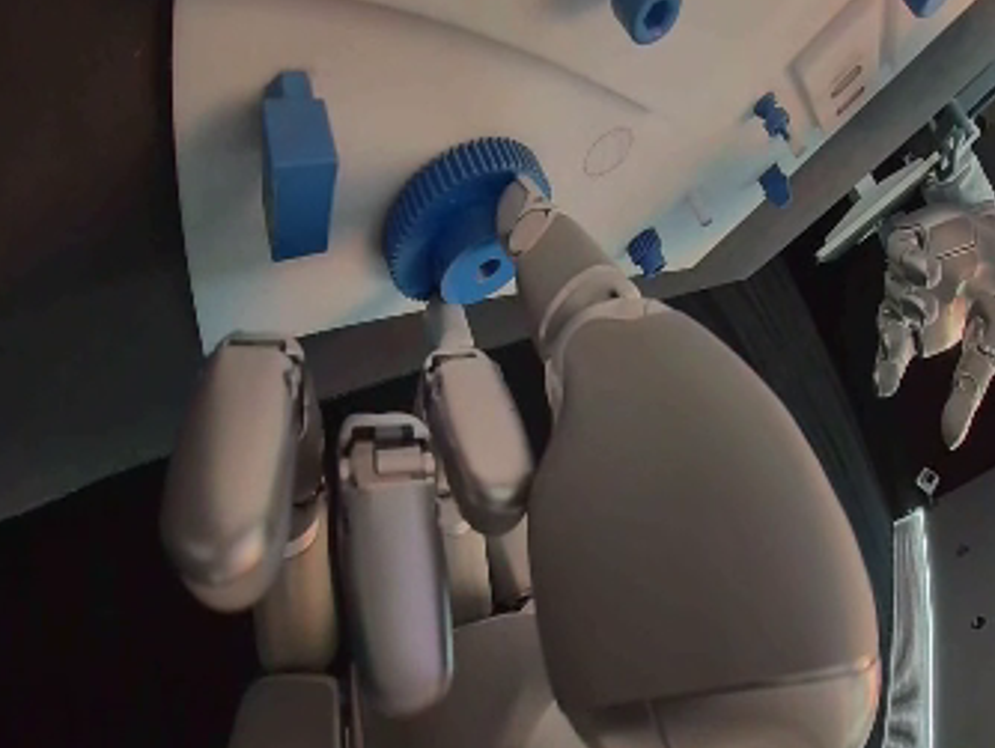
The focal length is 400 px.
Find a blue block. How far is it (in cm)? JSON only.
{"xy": [299, 159], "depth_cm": 5.7}
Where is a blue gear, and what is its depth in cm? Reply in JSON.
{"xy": [460, 219], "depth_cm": 11.7}
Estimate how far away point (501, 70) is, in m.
0.09
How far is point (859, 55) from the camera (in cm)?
15.5
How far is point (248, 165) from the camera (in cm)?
7.3
